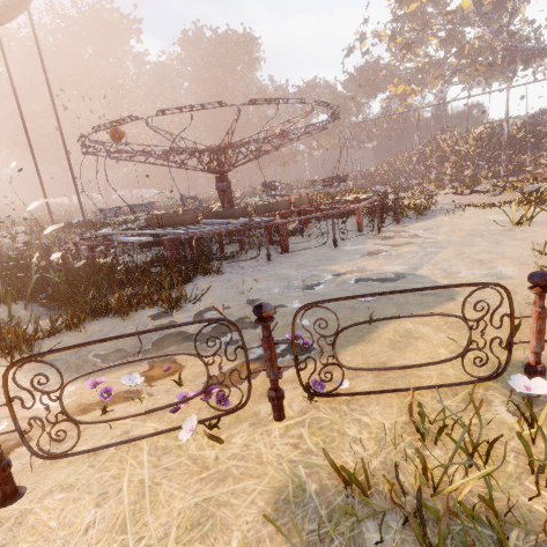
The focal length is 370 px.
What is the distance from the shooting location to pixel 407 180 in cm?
3187

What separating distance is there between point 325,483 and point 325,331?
2.53m

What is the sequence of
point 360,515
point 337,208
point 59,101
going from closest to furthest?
point 360,515 → point 337,208 → point 59,101

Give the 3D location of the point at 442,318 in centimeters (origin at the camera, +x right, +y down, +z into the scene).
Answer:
(212, 57, 460)

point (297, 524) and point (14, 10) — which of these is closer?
point (297, 524)

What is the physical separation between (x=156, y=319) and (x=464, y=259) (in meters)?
5.72

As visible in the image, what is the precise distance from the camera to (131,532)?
219 cm

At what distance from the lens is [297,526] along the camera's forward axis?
205 cm

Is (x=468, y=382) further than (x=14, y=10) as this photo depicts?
No

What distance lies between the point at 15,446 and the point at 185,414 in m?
1.51

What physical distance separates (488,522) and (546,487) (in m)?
0.47

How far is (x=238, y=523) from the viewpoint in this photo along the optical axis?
2118 mm

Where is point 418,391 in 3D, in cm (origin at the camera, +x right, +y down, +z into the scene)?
(122, 100, 308)

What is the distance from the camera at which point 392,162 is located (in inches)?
1920

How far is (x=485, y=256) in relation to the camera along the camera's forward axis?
6952mm

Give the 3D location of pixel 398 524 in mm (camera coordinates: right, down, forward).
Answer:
(685, 1378, 1969)

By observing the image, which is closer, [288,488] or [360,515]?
[360,515]

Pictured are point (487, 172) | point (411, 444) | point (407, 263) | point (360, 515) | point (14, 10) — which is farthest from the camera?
point (487, 172)

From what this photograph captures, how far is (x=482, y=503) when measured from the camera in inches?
79.3

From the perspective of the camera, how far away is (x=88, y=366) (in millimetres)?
4639

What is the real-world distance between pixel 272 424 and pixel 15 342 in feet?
13.3

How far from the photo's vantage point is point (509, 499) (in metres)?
1.90

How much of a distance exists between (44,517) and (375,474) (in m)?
2.15
